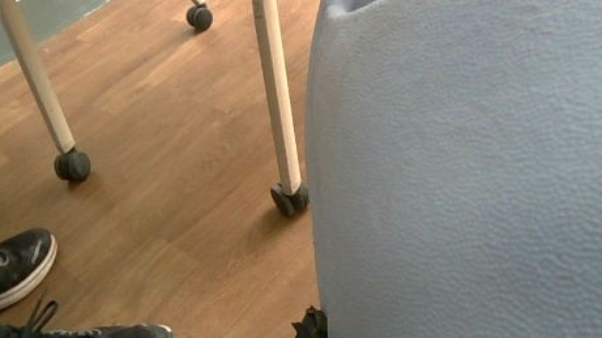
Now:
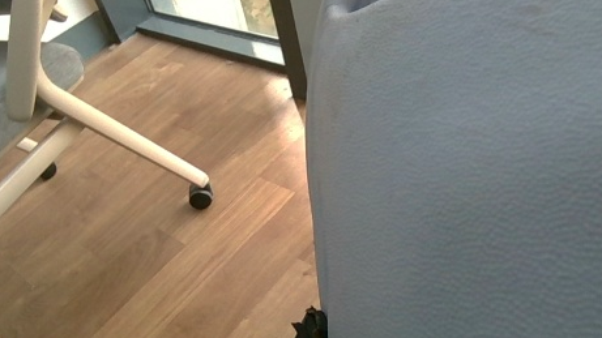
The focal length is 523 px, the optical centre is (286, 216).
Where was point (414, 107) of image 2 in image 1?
on the gripper
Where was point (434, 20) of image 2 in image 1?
on the gripper
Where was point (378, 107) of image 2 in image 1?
on the gripper
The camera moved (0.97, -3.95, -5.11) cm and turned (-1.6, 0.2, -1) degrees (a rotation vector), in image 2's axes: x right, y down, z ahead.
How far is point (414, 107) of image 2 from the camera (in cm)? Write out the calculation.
Match in image 1: it moves with the camera, so can't triangulate
Depth by eye ≈ 6.9 cm
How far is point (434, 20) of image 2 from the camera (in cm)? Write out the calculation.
Match in image 1: it moves with the camera, so can't triangulate
Depth by eye ≈ 7.0 cm
